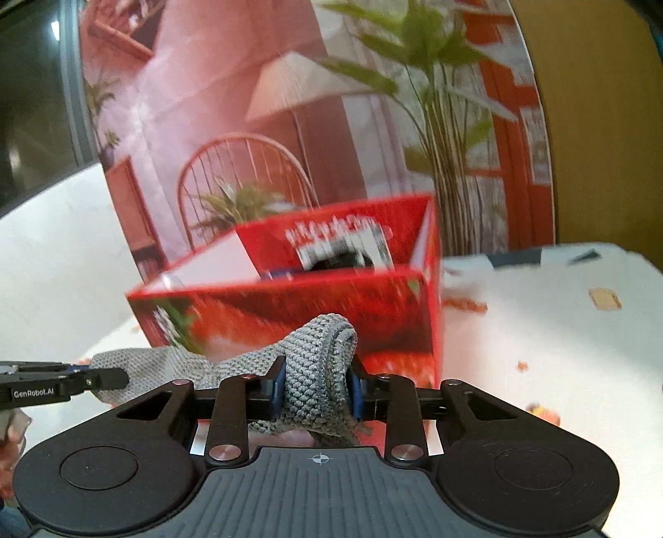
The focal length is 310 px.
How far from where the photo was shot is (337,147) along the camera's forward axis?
0.594m

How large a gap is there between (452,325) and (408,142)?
39.3cm

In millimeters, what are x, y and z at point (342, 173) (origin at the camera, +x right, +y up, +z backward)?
(57, 241, -617)

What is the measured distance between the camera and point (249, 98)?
0.598m

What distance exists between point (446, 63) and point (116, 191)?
1045mm

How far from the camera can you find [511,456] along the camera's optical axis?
4.6 cm

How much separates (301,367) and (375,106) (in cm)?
57.6

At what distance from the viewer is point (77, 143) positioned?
1015mm

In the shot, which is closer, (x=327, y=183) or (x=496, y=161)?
(x=496, y=161)

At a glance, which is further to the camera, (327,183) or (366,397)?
(327,183)

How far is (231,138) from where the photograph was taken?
0.660 meters

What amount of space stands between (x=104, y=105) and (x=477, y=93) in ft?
3.615

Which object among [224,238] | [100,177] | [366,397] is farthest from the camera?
[100,177]

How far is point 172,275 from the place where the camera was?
362 mm

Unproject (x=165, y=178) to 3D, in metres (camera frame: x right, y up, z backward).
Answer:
(-0.434, 0.317, -0.782)

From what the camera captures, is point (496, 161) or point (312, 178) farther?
point (312, 178)

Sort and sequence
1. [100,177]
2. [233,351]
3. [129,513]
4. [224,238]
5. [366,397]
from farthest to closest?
[100,177] → [224,238] → [233,351] → [366,397] → [129,513]

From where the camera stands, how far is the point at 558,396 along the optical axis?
0.182 m

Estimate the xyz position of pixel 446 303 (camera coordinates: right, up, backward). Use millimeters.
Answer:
(164, -20, -365)

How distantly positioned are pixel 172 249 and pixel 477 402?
0.978m

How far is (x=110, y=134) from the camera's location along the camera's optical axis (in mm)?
779

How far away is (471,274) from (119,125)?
3.475ft

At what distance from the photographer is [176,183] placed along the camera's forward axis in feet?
2.555
